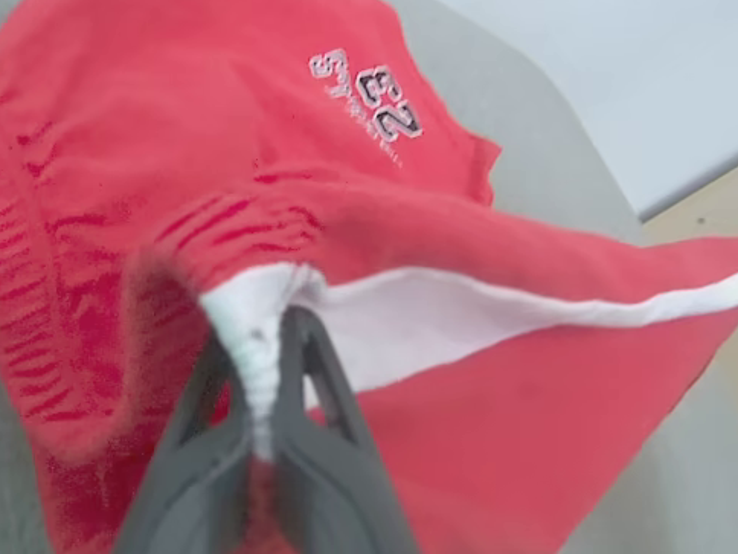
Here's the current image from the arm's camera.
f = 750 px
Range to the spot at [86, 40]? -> 22 centimeters
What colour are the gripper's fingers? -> Dark grey
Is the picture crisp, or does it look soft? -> It looks rather soft and blurry, especially around the gripper in the foreground.
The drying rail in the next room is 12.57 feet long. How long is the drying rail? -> The drying rail is 12.57 feet long.
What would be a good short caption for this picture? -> Robot gripper pinching a piece of clothing
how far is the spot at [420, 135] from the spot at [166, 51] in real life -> 16 centimeters
